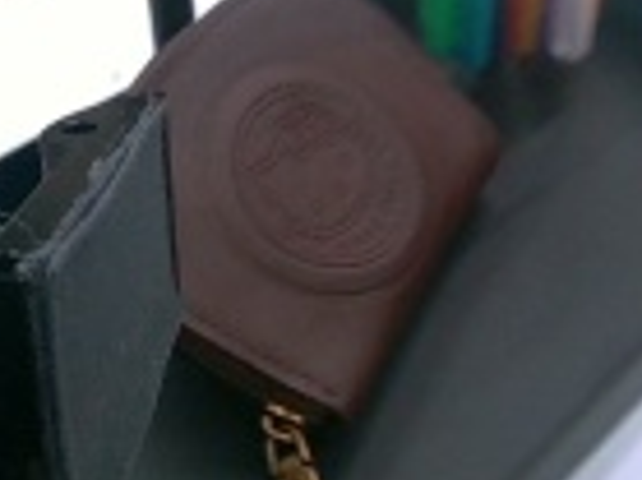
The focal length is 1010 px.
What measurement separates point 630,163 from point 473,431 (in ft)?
0.347

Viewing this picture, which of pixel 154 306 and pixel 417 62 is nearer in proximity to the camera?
pixel 154 306

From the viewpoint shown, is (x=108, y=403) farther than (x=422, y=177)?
No

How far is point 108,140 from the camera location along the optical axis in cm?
9.4

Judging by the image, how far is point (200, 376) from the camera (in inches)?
10.09

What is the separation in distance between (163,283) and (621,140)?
0.762 ft

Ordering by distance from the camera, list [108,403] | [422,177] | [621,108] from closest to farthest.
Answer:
1. [108,403]
2. [422,177]
3. [621,108]

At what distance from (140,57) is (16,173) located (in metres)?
0.104

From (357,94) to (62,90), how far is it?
13.7 cm

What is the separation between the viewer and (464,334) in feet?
0.856

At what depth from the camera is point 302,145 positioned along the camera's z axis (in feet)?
0.795

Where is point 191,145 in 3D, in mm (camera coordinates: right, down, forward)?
(-29, -22, 230)

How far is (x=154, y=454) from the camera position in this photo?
24.3 cm

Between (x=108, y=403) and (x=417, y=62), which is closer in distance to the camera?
(x=108, y=403)

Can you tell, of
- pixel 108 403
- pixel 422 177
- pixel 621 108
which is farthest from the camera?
pixel 621 108

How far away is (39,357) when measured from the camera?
0.075 meters

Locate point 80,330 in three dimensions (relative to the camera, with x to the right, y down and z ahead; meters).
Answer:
(-0.019, 0.007, 0.080)

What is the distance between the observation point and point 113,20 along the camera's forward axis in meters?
0.379

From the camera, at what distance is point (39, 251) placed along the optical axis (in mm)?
76

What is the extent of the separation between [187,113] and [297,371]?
64 millimetres

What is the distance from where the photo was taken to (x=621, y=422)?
9.41 inches

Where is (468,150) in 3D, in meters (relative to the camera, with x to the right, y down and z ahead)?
(0.040, -0.025, 0.269)
